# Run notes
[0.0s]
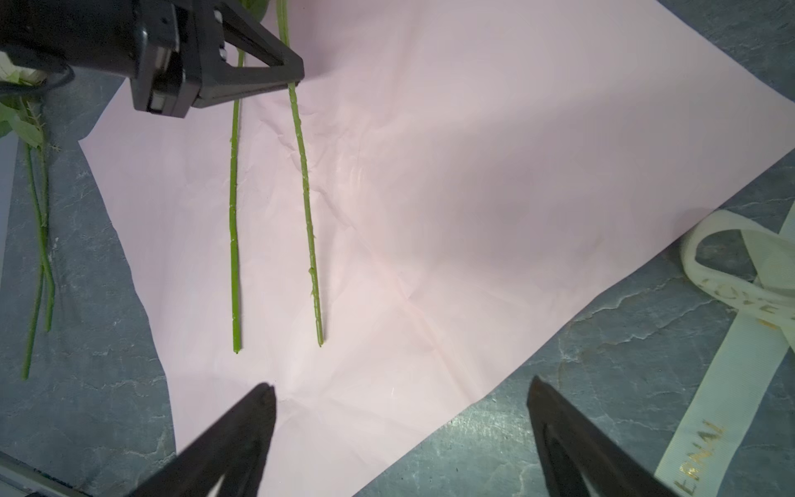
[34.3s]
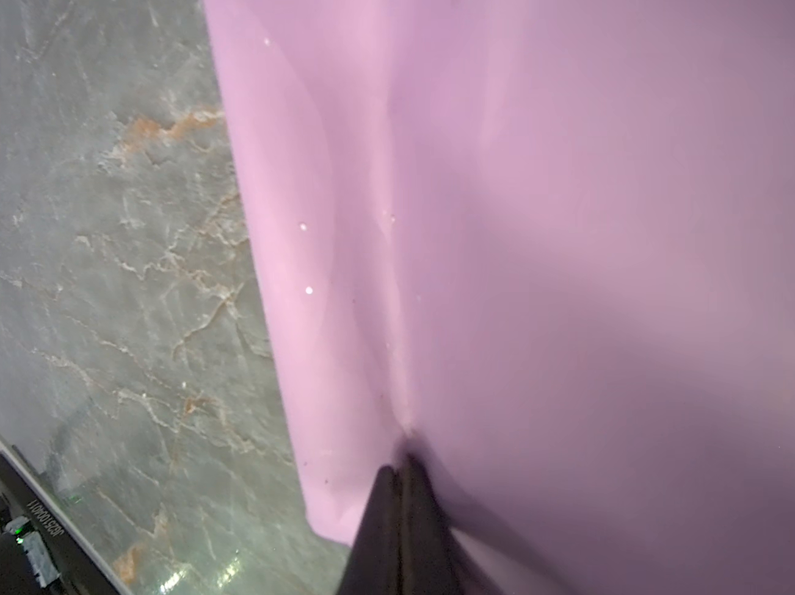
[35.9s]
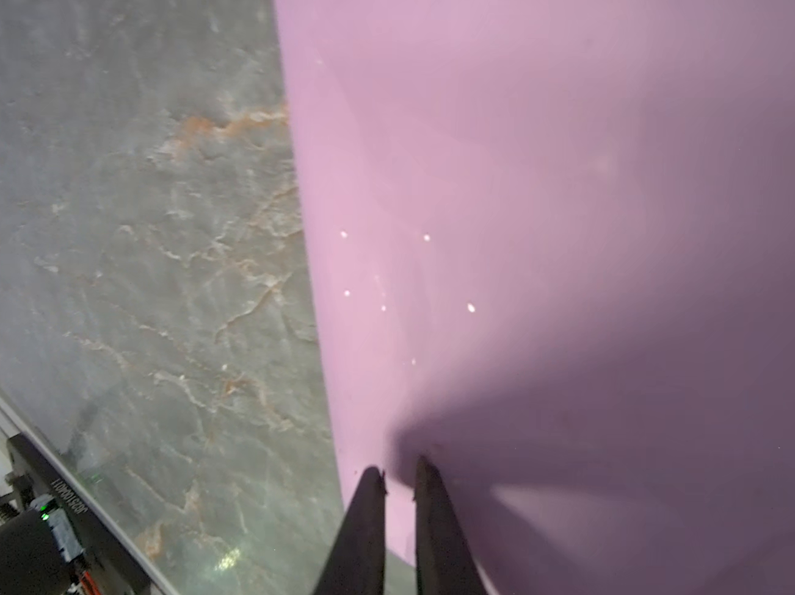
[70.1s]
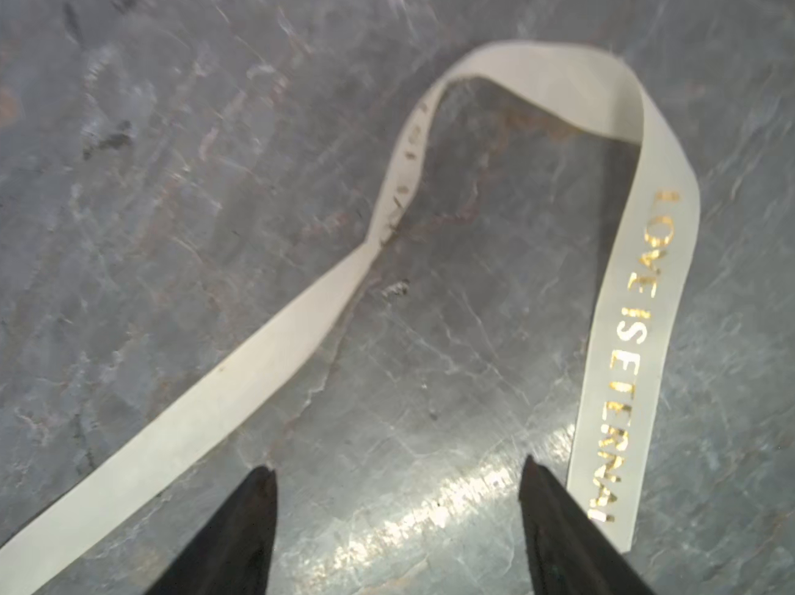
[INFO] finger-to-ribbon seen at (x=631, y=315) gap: 103 millimetres
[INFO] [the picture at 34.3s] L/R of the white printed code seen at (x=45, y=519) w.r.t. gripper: Left
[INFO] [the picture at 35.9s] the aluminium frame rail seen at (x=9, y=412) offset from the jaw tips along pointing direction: 204 millimetres
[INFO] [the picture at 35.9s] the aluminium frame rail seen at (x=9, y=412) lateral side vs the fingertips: Left
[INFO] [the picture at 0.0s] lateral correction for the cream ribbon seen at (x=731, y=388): Right: 189 millimetres
